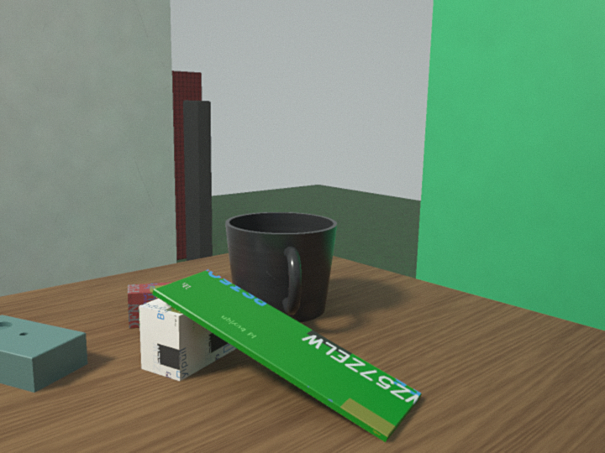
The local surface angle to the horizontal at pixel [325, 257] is 84 deg.
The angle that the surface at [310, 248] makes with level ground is 84 deg.
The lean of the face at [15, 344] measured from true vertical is 90 deg.
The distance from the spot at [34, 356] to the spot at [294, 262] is 7.6 in.
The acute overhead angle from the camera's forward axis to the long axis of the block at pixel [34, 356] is 67 deg.
